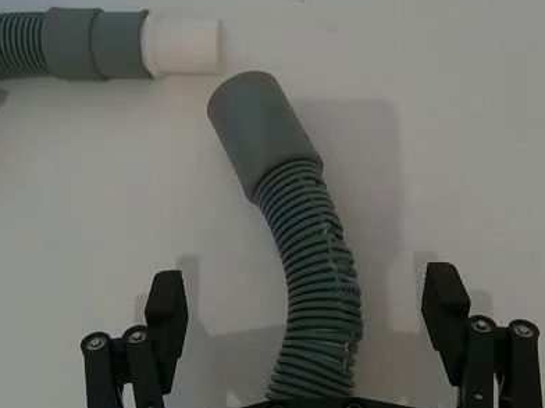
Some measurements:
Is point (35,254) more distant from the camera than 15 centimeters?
yes

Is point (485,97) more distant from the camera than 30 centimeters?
no

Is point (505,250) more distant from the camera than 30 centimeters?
no

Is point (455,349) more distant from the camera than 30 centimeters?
no

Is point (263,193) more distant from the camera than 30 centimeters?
no

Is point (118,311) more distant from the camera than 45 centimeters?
no

